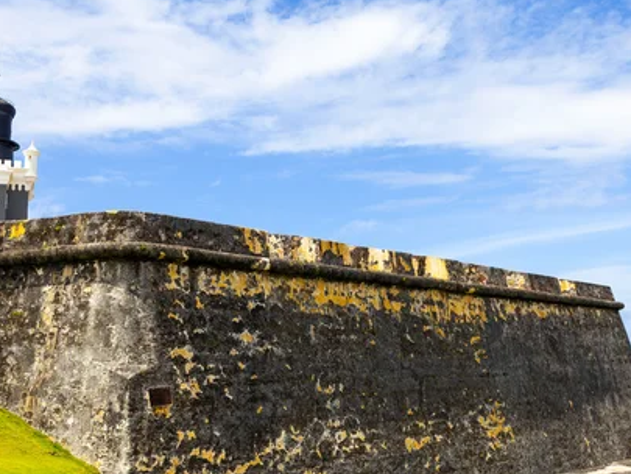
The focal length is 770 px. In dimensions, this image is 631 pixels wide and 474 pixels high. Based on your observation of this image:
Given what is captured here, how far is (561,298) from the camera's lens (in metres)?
13.2

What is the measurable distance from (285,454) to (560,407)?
6.17m

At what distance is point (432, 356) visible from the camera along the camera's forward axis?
31.9ft

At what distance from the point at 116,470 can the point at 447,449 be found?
469 cm

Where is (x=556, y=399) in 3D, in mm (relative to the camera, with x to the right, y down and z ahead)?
(3733, 2518, 11998)

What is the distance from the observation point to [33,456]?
6.04 metres

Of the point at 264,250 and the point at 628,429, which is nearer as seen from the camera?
the point at 264,250

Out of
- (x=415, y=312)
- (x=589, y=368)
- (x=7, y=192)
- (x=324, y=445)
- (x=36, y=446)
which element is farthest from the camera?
(x=7, y=192)

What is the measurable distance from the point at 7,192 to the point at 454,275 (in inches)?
1274

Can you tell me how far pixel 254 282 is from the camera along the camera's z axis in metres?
7.73

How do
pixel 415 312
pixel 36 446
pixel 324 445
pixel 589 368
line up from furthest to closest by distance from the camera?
pixel 589 368 > pixel 415 312 > pixel 324 445 > pixel 36 446

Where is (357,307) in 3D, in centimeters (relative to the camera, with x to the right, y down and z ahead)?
(48, 82, 889)

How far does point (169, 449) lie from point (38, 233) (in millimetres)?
2403

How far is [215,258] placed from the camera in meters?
7.32

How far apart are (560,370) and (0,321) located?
8.70 meters

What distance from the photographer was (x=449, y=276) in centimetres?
1063

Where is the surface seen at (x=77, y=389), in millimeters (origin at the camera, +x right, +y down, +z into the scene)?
(-2025, 1291, 6554)

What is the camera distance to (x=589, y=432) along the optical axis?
12.6 m

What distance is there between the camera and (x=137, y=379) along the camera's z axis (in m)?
6.46

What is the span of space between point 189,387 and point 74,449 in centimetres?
106

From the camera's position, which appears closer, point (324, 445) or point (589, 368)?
point (324, 445)

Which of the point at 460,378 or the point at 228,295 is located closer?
the point at 228,295

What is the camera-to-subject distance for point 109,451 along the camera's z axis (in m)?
6.24
